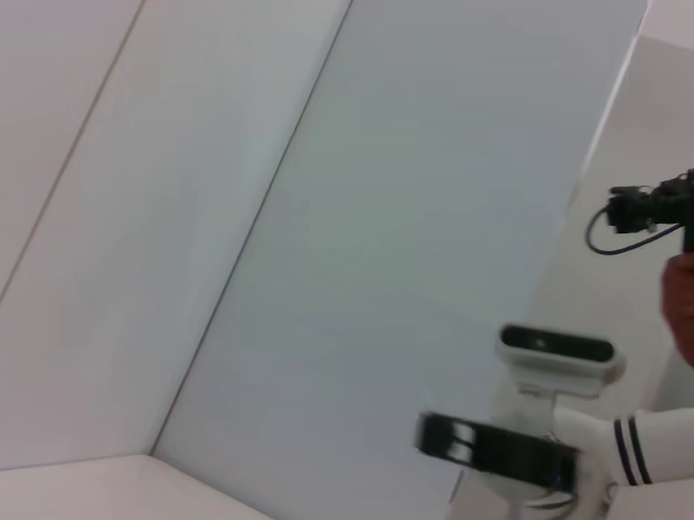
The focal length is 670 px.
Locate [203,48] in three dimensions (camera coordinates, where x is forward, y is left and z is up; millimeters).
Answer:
(715, 152, 224)

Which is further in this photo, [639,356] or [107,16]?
[639,356]

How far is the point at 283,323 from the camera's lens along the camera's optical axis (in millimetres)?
934

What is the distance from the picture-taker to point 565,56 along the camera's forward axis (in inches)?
35.79

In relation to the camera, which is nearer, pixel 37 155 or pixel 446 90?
pixel 37 155

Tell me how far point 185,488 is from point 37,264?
380 millimetres

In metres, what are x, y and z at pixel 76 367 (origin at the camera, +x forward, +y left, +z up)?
(0.714, 0.285, -0.114)

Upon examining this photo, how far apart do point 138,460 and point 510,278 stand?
1.775 ft

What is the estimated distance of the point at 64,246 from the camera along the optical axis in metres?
0.629

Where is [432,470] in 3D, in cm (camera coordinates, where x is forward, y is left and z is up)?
(87.1, -10.9, -27.2)

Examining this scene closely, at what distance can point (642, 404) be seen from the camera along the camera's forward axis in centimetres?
191.9

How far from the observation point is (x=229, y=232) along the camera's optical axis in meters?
0.913

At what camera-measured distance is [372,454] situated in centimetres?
88.5

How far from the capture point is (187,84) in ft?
2.336

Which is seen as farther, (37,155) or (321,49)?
(321,49)

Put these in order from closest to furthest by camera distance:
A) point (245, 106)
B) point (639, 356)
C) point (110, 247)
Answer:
point (110, 247) → point (245, 106) → point (639, 356)

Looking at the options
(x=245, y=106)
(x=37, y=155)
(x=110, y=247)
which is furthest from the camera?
(x=245, y=106)

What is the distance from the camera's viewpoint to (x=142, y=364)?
2.725ft

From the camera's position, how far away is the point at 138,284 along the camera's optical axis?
0.761 meters

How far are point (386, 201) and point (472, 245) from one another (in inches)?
5.14

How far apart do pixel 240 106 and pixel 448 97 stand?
294mm

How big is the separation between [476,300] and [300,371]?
256 millimetres

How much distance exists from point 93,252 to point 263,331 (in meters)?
0.319
